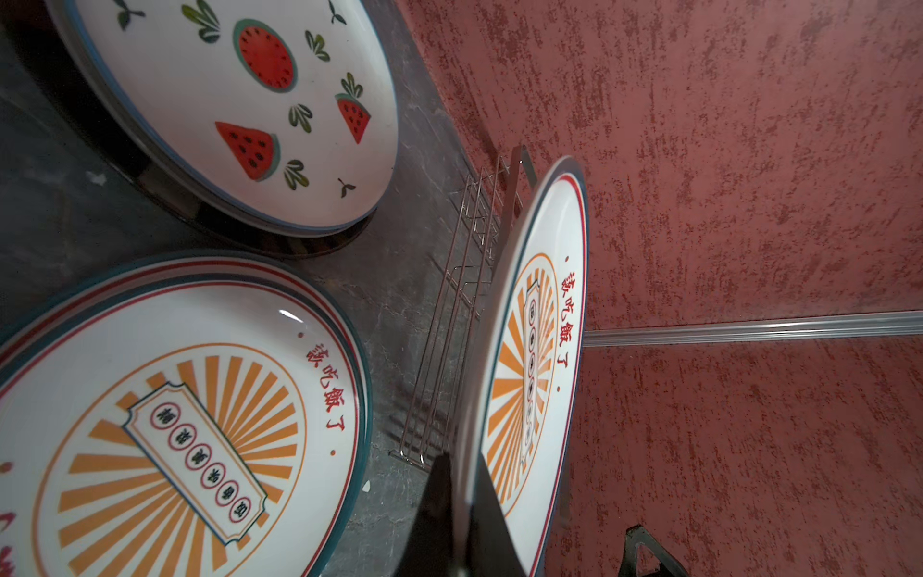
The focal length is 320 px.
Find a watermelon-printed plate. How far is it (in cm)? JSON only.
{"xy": [248, 93], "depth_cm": 20.0}
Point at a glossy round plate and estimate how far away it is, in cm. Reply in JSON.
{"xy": [520, 373], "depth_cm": 15.8}
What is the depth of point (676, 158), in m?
0.51
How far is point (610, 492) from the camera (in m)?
0.75
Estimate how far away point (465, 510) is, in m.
0.07
